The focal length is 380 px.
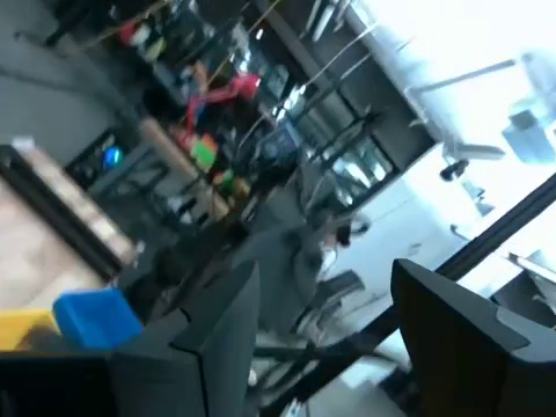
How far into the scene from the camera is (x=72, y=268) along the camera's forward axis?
0.66 meters

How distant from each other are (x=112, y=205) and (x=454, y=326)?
256.1 cm

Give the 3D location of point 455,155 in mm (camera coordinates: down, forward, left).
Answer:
(-653, 4560, -2204)

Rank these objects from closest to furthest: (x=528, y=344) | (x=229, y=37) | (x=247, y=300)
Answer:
(x=528, y=344)
(x=247, y=300)
(x=229, y=37)

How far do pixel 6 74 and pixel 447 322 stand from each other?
363.7cm

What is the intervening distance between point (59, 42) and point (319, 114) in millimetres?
2949

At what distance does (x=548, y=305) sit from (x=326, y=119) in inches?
132.11

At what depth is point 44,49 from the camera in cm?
387.2

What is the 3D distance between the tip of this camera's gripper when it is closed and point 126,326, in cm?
53.2

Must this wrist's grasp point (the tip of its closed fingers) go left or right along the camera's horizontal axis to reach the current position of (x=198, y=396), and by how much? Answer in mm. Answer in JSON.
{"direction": "left", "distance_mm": 26}

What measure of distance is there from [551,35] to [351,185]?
2.53m

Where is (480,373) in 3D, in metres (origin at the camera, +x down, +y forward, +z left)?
(0.029, 0.063, -0.035)

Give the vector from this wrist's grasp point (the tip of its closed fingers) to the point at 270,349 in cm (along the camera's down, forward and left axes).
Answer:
(26.5, 65.0, 2.8)

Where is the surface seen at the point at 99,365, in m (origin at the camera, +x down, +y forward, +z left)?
(0.015, 0.036, 0.017)

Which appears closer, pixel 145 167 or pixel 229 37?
pixel 145 167

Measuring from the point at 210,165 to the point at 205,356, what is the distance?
2.23 meters

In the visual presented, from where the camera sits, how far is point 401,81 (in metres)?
4.56

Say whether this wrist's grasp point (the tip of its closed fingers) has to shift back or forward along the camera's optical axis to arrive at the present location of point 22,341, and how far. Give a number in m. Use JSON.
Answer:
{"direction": "forward", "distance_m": 0.315}

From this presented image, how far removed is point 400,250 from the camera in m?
4.62

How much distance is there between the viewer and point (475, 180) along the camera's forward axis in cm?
457.7

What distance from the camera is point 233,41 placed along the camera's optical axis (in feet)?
13.72

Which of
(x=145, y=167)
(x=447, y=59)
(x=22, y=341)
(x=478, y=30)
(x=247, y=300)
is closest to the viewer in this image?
(x=247, y=300)

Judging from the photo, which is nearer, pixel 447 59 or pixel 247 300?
pixel 247 300

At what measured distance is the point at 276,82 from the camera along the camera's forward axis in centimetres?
444.2

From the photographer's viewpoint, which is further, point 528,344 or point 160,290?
point 160,290

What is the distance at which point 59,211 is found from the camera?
0.71 meters

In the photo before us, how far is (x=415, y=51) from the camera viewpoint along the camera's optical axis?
409.0 centimetres
